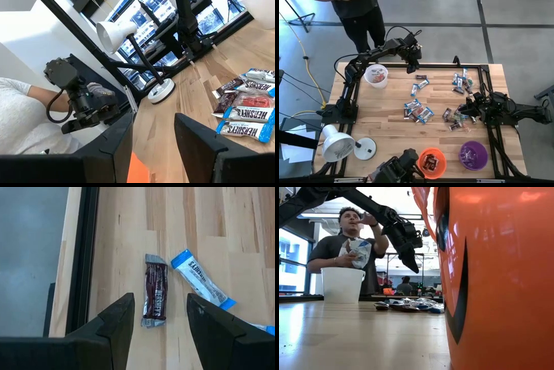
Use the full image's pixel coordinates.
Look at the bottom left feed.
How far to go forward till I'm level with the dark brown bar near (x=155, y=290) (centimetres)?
10.2 cm.

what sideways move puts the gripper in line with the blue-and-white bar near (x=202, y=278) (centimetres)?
Right 5.8 cm.

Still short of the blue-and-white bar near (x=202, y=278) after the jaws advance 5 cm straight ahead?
Yes.

